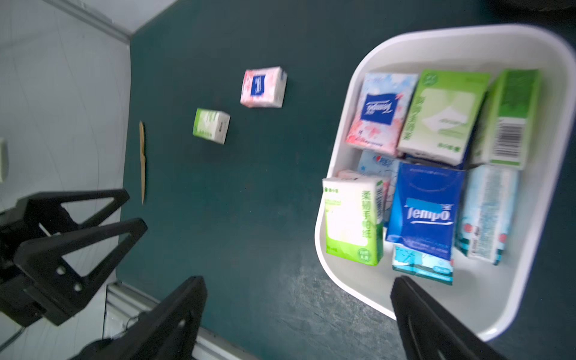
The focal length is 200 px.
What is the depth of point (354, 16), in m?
0.294
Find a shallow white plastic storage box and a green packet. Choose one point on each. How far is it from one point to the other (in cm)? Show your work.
Shallow white plastic storage box: at (483, 299), depth ≈ 17.4 cm
Green packet: at (352, 196), depth ≈ 18.6 cm
Difference across the image ≈ 13.6 cm
Depth difference = 18.6 − 17.4 = 1.2 cm
Straight-line distance = √(difference across the image² + depth difference²) = √(13.6² + 1.2²) = 13.7 cm
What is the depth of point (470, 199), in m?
0.175
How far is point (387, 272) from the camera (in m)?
0.223
